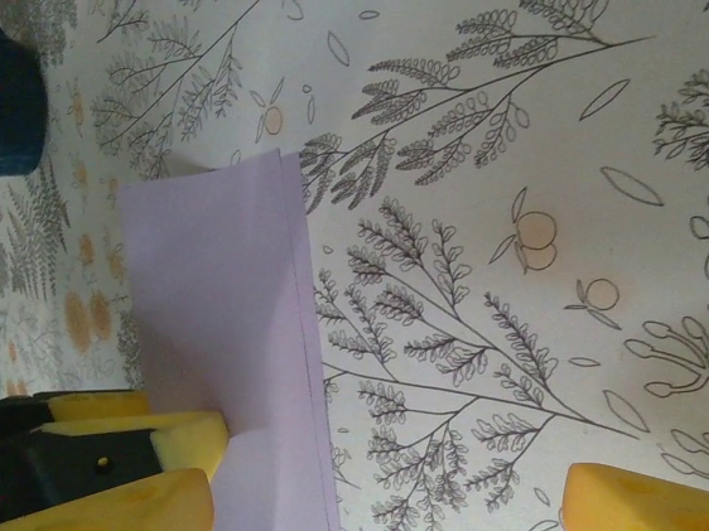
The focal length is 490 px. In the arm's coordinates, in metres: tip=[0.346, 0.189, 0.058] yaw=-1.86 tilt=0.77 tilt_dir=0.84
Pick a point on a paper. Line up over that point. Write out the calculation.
Paper: at (217, 240)
Where the gripper would land: (501, 422)
Gap right in the picture ≈ -0.123 m
Gap up in the picture ≈ 0.048 m
Picture right, in the arm's axes = (cos(yaw), sin(yaw)) = (cos(-1.86), sin(-1.86)) = (-0.285, -0.958)
Picture up, in the arm's axes = (-sin(yaw), cos(yaw)) = (0.958, -0.285)
Move = gap right × picture right + gap up × picture up = -0.123 × (-0.285, -0.958) + 0.048 × (0.958, -0.285) = (0.081, 0.104) m
Target = tip + move = (0.346, 0.189) + (0.081, 0.104) = (0.427, 0.293) m
Distance to move = √(0.081² + 0.104²) = 0.132 m
Lined up before moving (within 0.02 m)? 0.132 ≥ 0.02, so no
